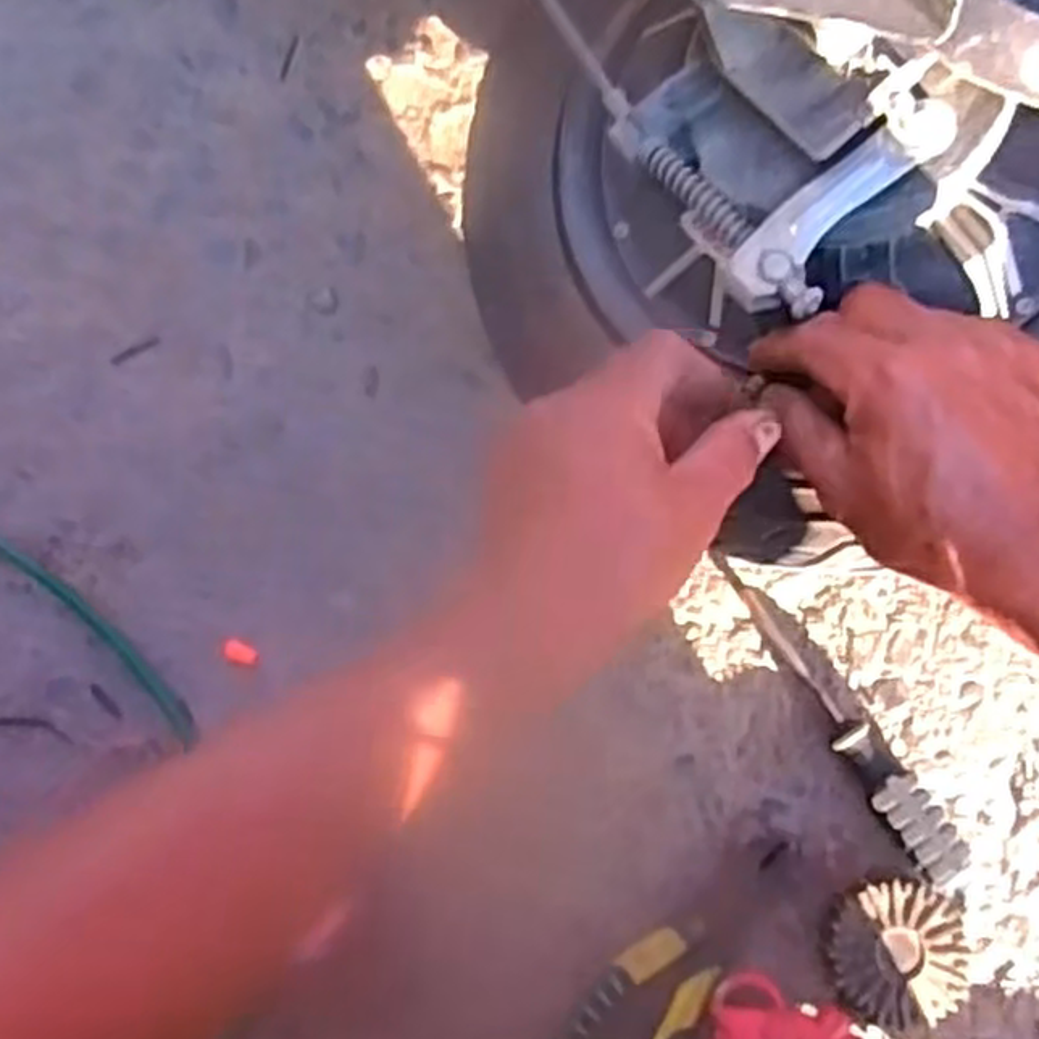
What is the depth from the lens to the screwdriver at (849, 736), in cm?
60.1
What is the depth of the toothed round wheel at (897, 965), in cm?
56.5
